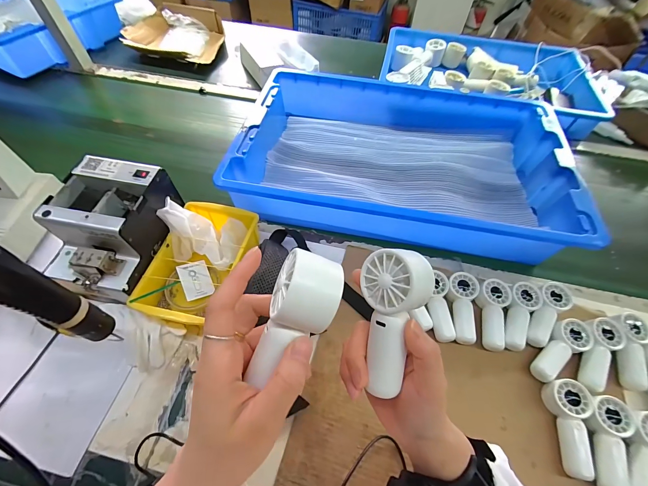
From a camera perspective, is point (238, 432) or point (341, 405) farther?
point (341, 405)

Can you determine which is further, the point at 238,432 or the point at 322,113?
the point at 322,113

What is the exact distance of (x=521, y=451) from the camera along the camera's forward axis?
387 mm

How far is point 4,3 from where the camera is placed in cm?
108.0

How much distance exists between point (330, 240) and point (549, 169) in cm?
44.7

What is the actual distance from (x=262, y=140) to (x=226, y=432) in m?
0.549

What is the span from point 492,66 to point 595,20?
1.558 m

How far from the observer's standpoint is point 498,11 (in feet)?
6.834

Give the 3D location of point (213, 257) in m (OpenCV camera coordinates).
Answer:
(-0.177, 0.022, 0.469)

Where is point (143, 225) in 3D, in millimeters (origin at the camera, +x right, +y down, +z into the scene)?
(-264, -25, 430)

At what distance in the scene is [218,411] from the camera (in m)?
0.162

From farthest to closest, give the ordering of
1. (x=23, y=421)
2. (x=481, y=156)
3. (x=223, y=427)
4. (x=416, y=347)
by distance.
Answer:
(x=481, y=156) > (x=23, y=421) > (x=416, y=347) > (x=223, y=427)

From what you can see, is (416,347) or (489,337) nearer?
(416,347)

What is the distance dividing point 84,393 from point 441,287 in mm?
543

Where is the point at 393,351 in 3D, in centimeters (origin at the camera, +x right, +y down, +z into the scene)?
(5.1, 7.9, 21.6)

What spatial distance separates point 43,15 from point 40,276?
2.938 ft

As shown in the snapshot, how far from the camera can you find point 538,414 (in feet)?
1.329

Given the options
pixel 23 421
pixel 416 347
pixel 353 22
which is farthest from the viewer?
pixel 353 22

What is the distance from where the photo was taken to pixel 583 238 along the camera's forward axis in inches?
17.71

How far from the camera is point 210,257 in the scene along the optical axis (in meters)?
0.468

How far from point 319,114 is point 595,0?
2.076m

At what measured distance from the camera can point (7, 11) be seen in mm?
1071

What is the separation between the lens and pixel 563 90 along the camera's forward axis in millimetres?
823
